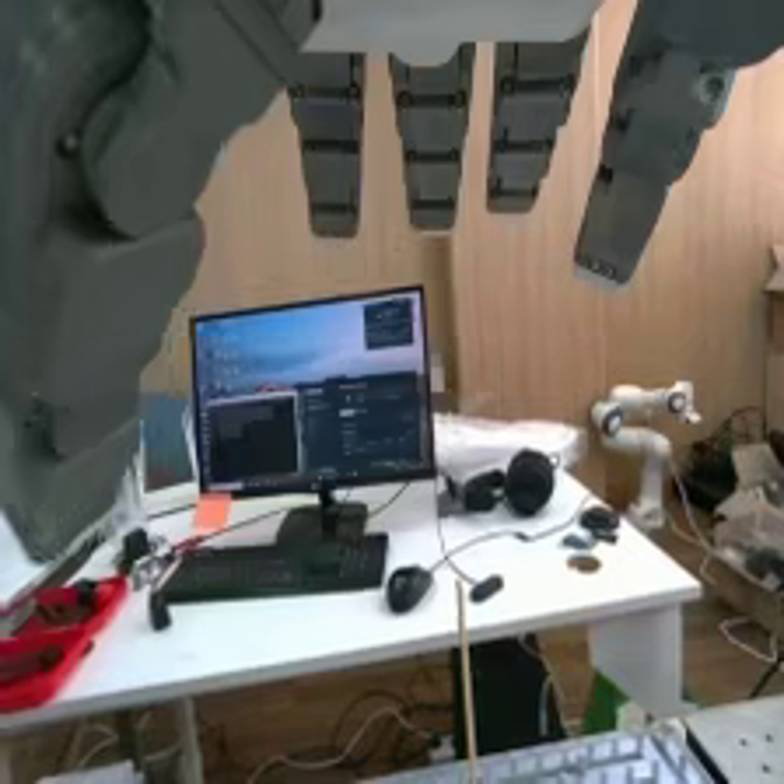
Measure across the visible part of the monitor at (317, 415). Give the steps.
Actual span ≈ 53.3 cm
Endpoints: (199, 425), (429, 407)
Span in pixels = √((429 - 199)² + (425 - 407)²) = 231 px
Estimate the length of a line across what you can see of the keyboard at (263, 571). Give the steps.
Actual span ≈ 43.0 cm
Endpoints: (168, 579), (381, 562)
Span in pixels = √((381 - 168)² + (579 - 562)²) = 214 px
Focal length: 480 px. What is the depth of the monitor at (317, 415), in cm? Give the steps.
Depth = focal length × actual span / span in pixels = 480 × 53.3 / 231 = 110.8 cm
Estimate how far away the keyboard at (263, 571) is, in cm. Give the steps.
Depth = focal length × actual span / span in pixels = 480 × 43.0 / 214 = 96.4 cm
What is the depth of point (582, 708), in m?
1.612
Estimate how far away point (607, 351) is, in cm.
271.7
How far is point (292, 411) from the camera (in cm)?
109.3
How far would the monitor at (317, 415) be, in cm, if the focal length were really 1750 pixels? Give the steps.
Depth = focal length × actual span / span in pixels = 1750 × 53.3 / 231 = 403.8 cm
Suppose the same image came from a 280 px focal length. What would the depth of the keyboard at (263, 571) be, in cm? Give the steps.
Depth = focal length × actual span / span in pixels = 280 × 43.0 / 214 = 56.3 cm
